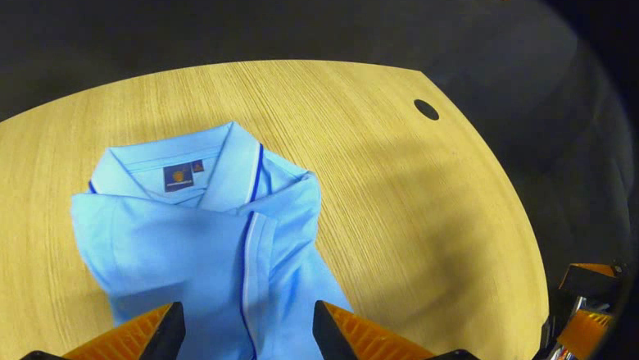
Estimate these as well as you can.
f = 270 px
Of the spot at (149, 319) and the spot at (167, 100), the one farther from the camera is the spot at (167, 100).
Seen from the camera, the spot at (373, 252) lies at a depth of 25.5 cm.
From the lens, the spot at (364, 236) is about 26.0 cm away.
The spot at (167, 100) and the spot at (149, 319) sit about 26.3 cm from each other.
